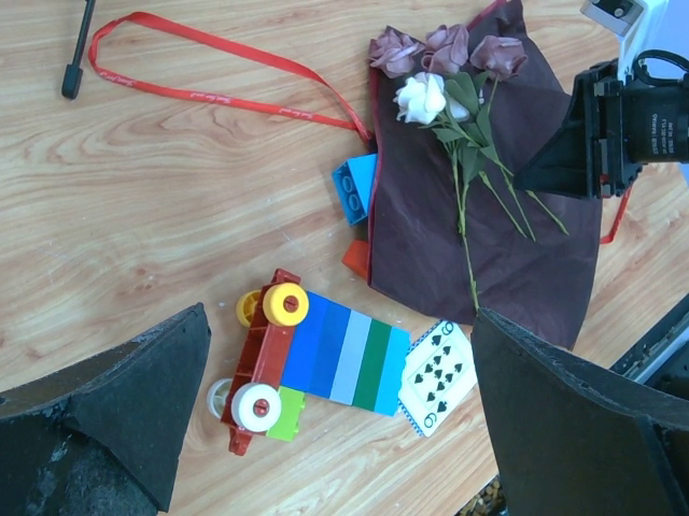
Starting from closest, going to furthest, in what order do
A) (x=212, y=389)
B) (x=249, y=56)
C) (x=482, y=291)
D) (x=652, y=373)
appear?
(x=212, y=389)
(x=249, y=56)
(x=482, y=291)
(x=652, y=373)

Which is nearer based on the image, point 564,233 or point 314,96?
point 314,96

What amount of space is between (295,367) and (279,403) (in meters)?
0.03

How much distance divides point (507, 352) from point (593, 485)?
0.139 feet

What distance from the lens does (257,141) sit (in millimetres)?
371

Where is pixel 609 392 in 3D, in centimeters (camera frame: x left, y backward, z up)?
(-4.8, -8.3, -2.4)

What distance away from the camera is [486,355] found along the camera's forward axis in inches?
5.27

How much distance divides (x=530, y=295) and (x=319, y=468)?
25.4 cm

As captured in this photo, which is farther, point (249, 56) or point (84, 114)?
point (249, 56)

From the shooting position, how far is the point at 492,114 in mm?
483

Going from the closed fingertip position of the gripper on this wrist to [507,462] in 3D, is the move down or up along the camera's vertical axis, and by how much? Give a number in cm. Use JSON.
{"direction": "down", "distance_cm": 3.3}

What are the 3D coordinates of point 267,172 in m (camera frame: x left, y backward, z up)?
(0.061, -0.369, 0.068)

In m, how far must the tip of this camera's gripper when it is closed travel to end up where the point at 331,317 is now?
0.17

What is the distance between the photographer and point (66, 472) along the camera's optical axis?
71 millimetres

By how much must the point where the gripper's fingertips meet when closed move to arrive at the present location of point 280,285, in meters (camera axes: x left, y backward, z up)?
(0.038, -0.140, 0.002)

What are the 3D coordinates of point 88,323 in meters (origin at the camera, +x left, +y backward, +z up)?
(0.162, -0.293, -0.041)

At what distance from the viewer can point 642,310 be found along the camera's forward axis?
53.9 centimetres

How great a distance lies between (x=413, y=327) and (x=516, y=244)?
0.484ft

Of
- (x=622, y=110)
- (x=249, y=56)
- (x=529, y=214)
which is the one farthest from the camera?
(x=529, y=214)

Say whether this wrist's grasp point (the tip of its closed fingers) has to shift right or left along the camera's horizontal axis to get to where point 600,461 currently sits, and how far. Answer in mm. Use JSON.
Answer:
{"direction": "right", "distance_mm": 44}

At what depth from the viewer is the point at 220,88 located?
36.6 centimetres

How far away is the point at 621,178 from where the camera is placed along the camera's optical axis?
1.153ft

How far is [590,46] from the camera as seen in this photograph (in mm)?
608

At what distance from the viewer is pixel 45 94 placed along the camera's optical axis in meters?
0.31

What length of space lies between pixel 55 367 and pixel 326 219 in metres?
0.21

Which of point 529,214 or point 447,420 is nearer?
point 447,420

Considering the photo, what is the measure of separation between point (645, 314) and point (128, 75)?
1.914 ft
